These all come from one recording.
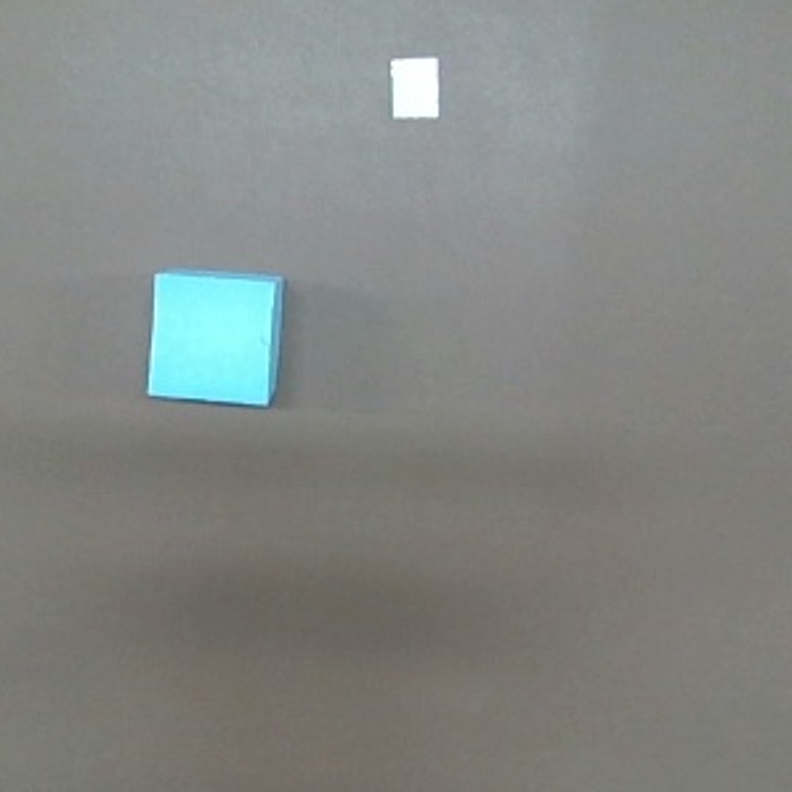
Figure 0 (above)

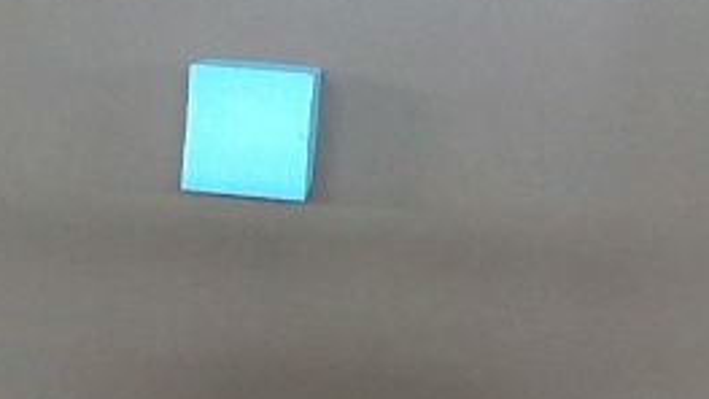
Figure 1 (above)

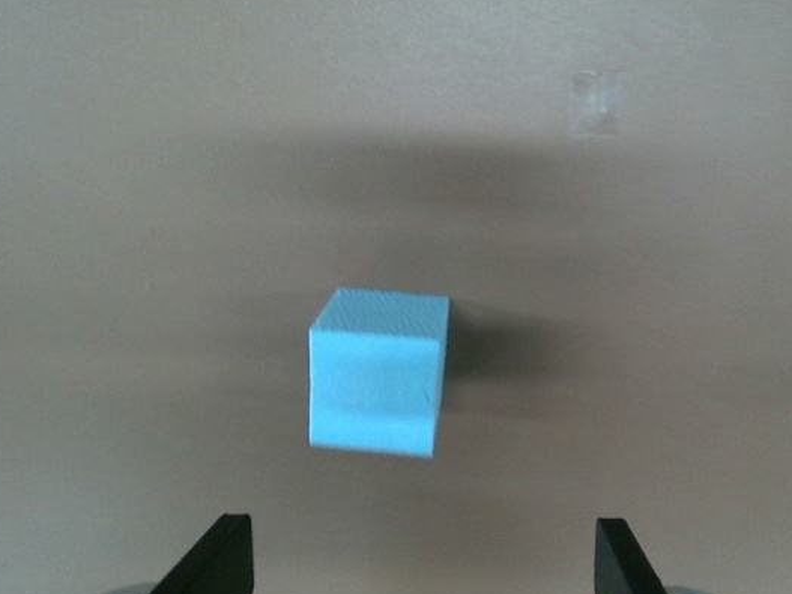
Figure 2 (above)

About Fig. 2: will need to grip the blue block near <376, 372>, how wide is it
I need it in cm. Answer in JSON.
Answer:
{"estimate_cm": 6.4}
